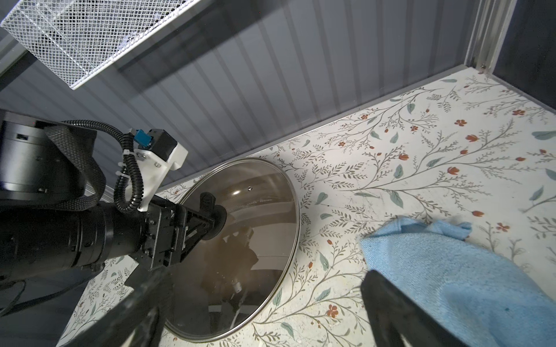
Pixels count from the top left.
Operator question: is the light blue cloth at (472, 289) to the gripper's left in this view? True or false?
False
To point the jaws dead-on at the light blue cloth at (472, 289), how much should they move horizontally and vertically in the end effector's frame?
Right by 0.208 meters / down by 0.105 meters
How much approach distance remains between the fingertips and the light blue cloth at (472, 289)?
0.067 meters
